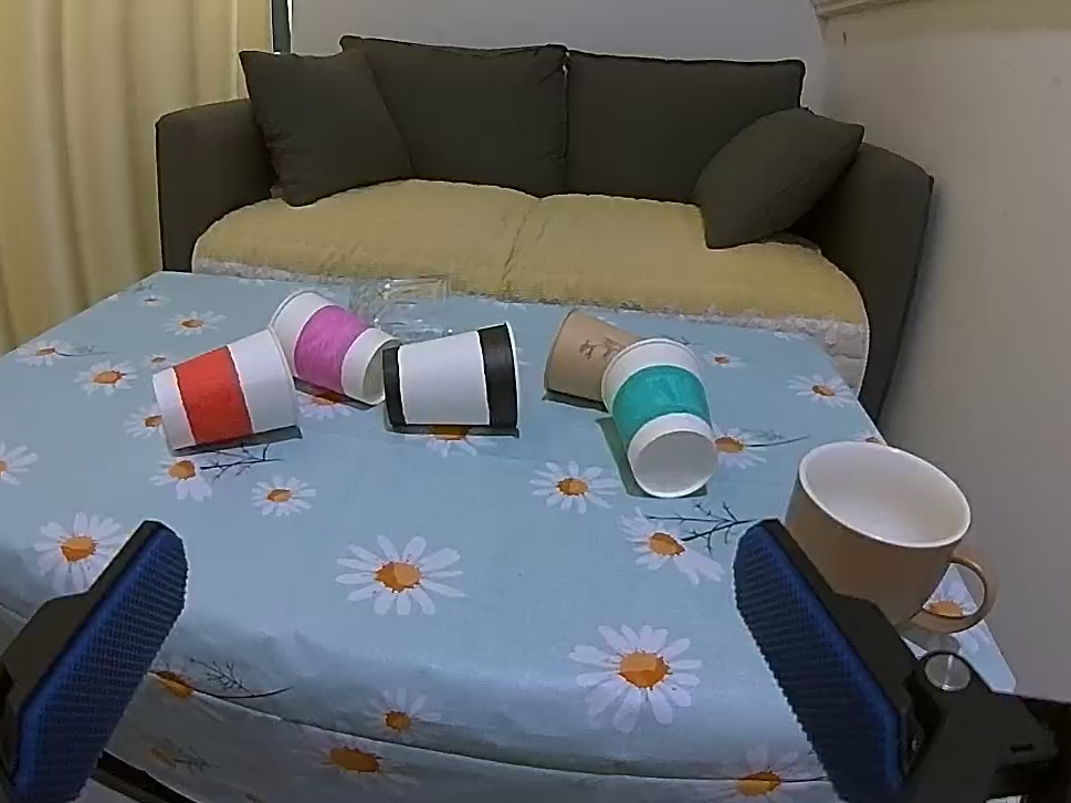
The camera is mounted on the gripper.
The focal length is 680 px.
> Is the teal-banded cup at (655, 394) too wide to fit between gripper fingers opened all the way to 3 cm? Format: JSON
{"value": true}
> Could you work out how the teal-banded cup at (655, 394) must move to reach the beige cup at (581, 350), in terms of the camera's left/right, up/down and forward/back? I need it in cm. Use signs: + is left and down and forward. Format: JSON
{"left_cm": 3.1, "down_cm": -2.7, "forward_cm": 8.8}
